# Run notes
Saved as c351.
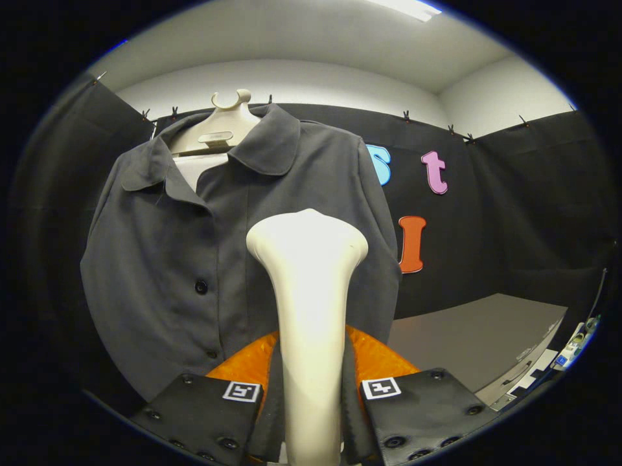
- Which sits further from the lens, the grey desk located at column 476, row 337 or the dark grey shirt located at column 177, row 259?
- the grey desk
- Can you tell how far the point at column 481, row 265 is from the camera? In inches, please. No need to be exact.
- 41 inches
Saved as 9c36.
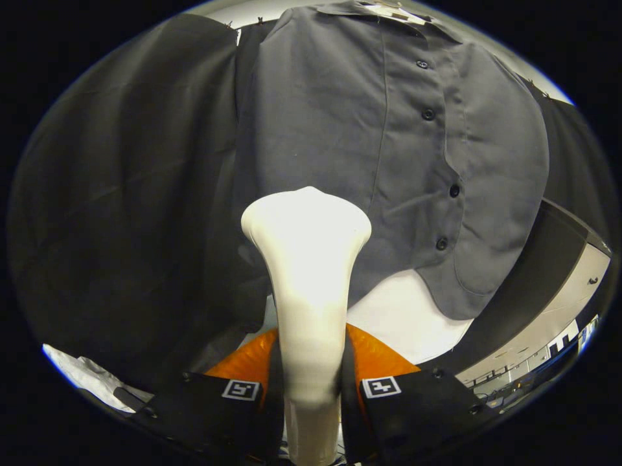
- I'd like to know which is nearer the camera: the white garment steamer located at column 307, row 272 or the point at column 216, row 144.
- the white garment steamer located at column 307, row 272
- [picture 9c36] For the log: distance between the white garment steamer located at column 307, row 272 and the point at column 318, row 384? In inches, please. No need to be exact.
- 3 inches
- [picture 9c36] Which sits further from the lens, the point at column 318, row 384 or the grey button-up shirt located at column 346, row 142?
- the grey button-up shirt located at column 346, row 142
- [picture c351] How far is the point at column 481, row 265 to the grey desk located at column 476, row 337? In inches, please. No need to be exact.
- 41 inches
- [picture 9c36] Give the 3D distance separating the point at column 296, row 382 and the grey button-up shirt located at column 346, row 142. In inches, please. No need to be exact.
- 10 inches
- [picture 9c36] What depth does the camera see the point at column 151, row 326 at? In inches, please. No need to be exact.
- 24 inches
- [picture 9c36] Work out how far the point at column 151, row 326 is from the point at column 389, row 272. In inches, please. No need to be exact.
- 36 inches
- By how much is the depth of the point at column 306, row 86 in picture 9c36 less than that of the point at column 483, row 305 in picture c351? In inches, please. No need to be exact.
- 11 inches
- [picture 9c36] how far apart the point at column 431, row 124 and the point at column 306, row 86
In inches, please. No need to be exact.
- 6 inches
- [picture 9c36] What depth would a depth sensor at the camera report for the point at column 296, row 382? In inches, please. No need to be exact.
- 3 inches
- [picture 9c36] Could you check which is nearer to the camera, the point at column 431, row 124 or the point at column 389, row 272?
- the point at column 431, row 124
